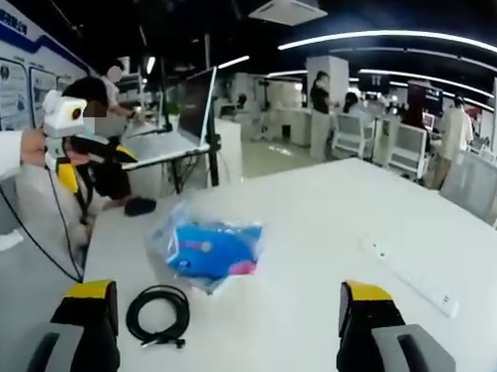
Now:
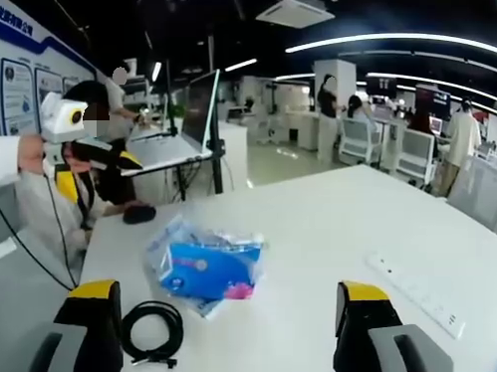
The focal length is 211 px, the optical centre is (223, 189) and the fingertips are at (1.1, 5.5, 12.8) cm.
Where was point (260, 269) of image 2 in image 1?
[262, 247]
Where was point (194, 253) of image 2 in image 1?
[199, 235]
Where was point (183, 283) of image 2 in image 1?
[190, 264]
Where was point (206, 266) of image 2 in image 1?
[211, 247]
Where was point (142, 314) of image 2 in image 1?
[149, 299]
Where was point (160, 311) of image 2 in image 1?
[166, 295]
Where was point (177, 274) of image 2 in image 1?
[183, 255]
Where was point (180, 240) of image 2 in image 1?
[185, 225]
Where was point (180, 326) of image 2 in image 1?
[187, 308]
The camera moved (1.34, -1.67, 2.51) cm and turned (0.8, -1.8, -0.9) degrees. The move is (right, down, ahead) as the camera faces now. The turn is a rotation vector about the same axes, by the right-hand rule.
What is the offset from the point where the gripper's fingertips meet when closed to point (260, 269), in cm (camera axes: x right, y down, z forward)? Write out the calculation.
Match in image 1: (262, 247)
Lens distortion: too large to triangulate
Depth by eye ≈ 24.0 cm
Right of the camera ≈ 4.4 cm
Down from the camera ≈ 9.7 cm
Offset = (right, down, depth) − fingertips = (4.4, 9.7, 24.0) − (1.1, 5.5, 12.8) = (3.3, 4.2, 11.2) cm
Between the fingers? no
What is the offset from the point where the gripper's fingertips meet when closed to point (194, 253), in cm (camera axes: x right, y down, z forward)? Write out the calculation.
Match in image 1: (199, 235)
Lens distortion: too large to triangulate
Depth by eye ≈ 28.1 cm
Right of the camera ≈ -4.0 cm
Down from the camera ≈ 8.8 cm
Offset = (right, down, depth) − fingertips = (-4.0, 8.8, 28.1) − (1.1, 5.5, 12.8) = (-5.1, 3.3, 15.3) cm
Between the fingers? no
